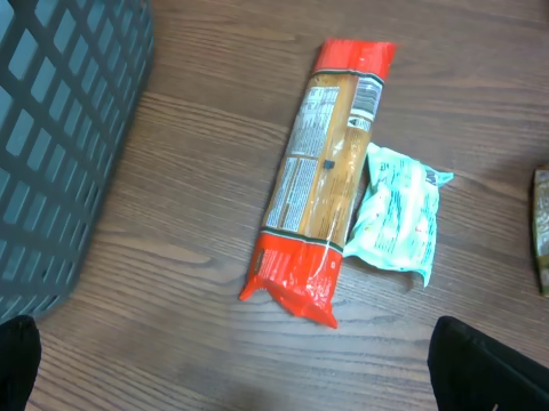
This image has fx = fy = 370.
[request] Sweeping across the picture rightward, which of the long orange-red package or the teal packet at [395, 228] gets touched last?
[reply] the teal packet
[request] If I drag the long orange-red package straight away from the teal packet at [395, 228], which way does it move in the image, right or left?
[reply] left
